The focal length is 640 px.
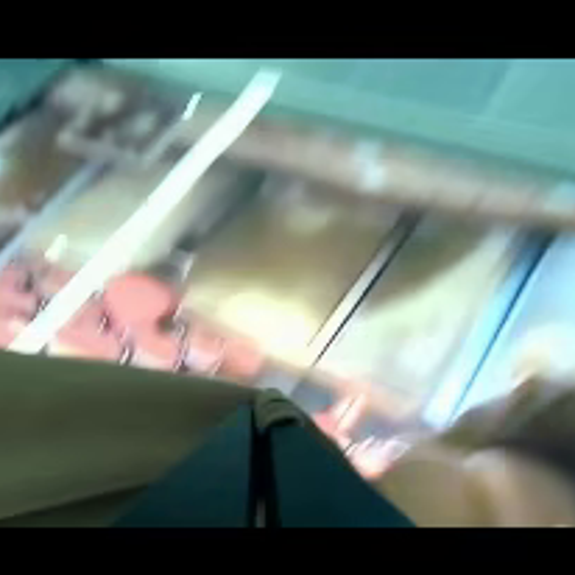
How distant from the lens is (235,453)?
0.417 ft

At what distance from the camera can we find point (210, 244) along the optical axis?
0.803 metres

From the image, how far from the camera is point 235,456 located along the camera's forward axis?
0.126 metres

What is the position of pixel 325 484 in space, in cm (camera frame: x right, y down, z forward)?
(0.7, 3.6, 11.5)

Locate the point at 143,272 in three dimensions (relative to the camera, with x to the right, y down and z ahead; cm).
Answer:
(-17.7, -1.9, 78.2)

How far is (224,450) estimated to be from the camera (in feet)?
0.420

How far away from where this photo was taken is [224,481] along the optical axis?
0.114m

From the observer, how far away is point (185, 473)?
0.380 feet

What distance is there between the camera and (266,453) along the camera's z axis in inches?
5.49

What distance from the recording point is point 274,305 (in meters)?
0.729

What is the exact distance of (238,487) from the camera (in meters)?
0.112
